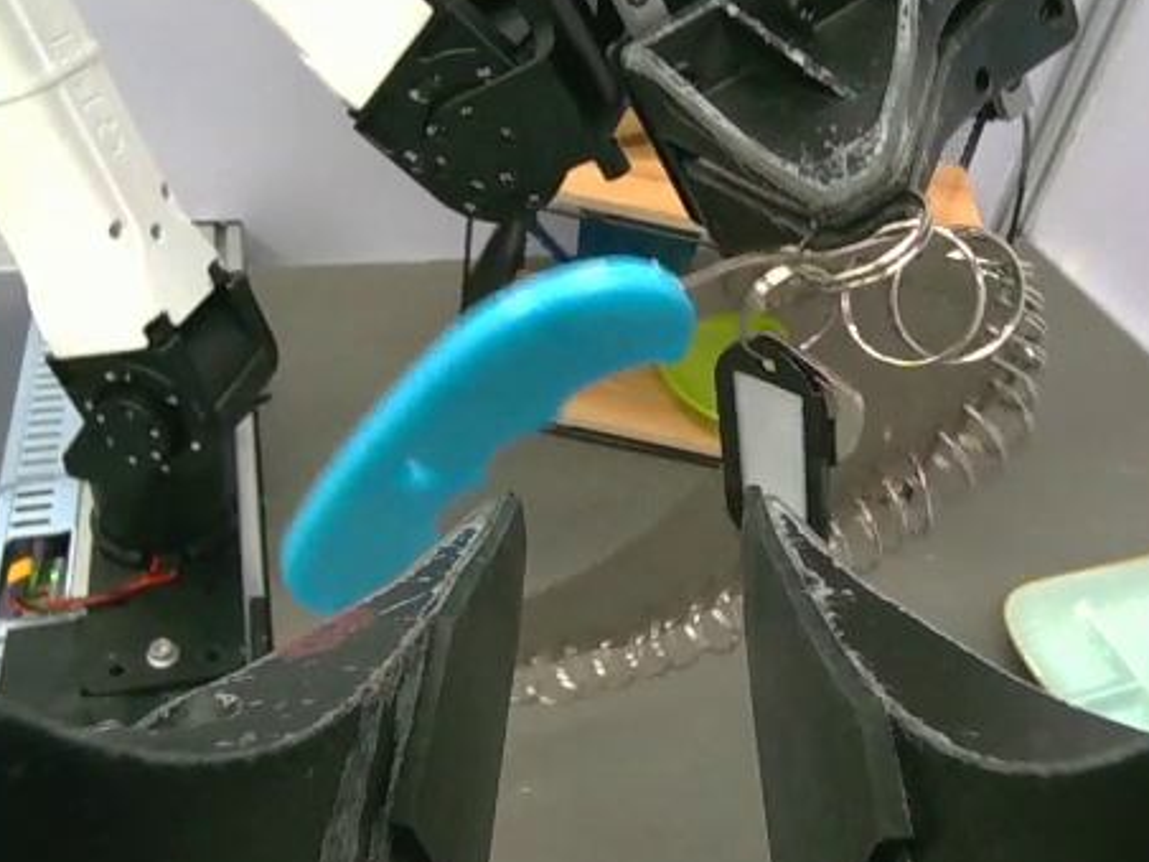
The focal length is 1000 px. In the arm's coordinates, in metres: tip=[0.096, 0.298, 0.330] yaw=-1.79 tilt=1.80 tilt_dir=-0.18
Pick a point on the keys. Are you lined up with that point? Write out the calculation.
Keys: at (771, 428)
Going straight down, the gripper lands: below the picture
Error right in the picture: about 0.021 m
Error up in the picture: about 0.017 m
Picture right, in the arm's axes = (cos(yaw), sin(yaw)) = (cos(-1.79), sin(-1.79)) = (-0.217, -0.976)
Picture up, in the arm's axes = (-sin(yaw), cos(yaw)) = (0.976, -0.217)
Move = error right * picture right + error up * picture up = 0.021 * (-0.217, -0.976) + 0.017 * (0.976, -0.217) = (0.012, -0.024) m
Goal = tip + move = (0.096, 0.298) + (0.012, -0.024) = (0.108, 0.274) m
Distance to move = sqrt(0.012^2 + (-0.024)^2) = 0.027 m
Lined up (within 0.02 m)? 0.027 >= 0.02, so no
